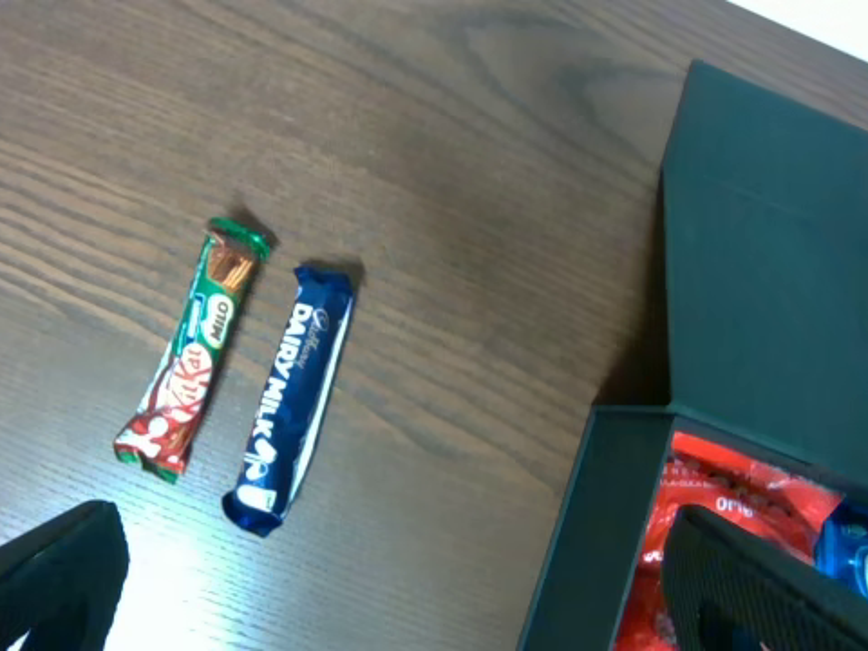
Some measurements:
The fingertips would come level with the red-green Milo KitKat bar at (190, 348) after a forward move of 19.8 cm.
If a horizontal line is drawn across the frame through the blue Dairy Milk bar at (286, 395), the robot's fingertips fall below it.
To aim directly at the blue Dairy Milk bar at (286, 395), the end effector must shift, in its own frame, down.
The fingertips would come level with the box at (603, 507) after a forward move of 16.1 cm.
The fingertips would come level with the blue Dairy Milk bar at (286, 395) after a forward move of 19.0 cm.
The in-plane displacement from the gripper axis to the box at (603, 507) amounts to 11.1 cm right and 14.6 cm down.
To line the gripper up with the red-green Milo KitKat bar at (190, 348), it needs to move 10.3 cm left.
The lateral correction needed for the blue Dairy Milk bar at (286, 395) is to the left.
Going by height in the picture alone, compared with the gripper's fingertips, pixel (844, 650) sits lower.
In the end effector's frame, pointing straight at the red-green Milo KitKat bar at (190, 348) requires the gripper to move down.
